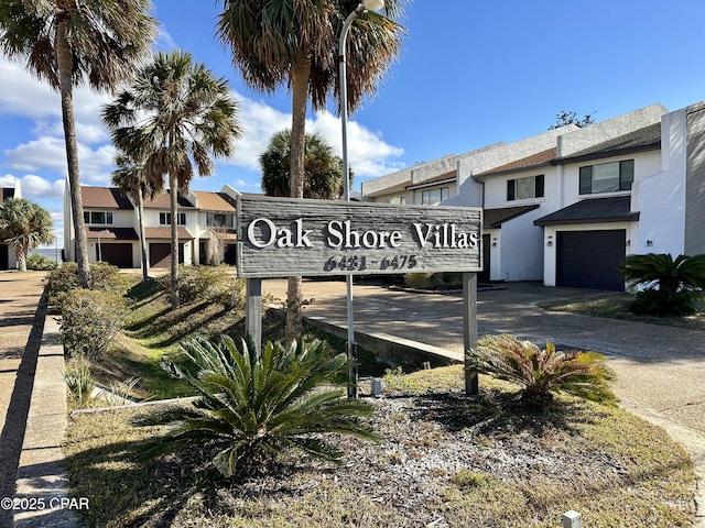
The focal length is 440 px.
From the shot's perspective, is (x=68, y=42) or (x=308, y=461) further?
(x=68, y=42)

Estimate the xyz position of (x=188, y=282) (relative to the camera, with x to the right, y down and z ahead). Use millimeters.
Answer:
(-5971, 663, 16047)

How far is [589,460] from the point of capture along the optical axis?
368 centimetres

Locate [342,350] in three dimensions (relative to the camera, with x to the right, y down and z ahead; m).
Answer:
(-0.23, 1.88, 9.54)

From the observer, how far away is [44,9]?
1072 centimetres

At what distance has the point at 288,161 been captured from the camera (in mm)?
23688

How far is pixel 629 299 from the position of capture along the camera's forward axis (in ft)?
45.5

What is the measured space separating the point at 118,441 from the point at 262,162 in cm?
2177

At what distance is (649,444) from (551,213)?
18.7m

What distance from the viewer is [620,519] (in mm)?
2947

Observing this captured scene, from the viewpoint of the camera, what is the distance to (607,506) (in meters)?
3.09

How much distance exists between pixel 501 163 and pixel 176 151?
1814 cm

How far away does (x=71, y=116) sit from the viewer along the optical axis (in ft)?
40.2

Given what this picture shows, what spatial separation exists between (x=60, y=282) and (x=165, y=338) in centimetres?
440

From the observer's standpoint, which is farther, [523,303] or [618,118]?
[618,118]

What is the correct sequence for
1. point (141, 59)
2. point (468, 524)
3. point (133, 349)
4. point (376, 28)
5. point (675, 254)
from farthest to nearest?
1. point (675, 254)
2. point (141, 59)
3. point (133, 349)
4. point (376, 28)
5. point (468, 524)

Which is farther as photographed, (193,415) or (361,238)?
(361,238)

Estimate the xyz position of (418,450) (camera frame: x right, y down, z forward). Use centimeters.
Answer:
(56, 160, 377)

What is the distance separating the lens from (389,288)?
21.1m

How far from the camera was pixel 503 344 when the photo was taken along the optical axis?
4.86 m

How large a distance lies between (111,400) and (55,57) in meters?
12.4

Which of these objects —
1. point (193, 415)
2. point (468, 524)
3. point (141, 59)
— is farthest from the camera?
point (141, 59)

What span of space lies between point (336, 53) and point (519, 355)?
22.8 ft
